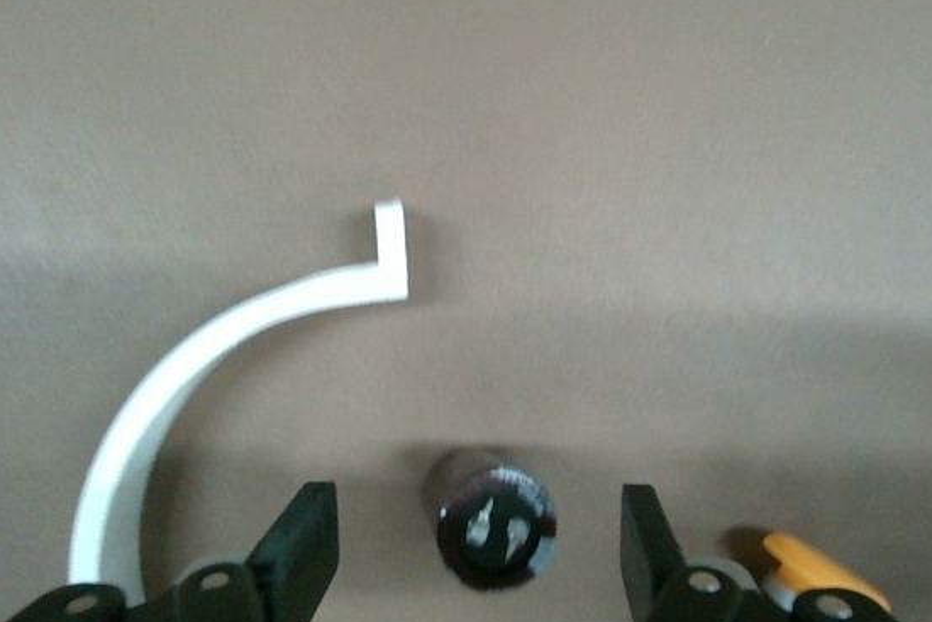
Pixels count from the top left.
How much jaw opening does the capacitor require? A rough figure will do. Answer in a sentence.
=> It measures about 3cm.
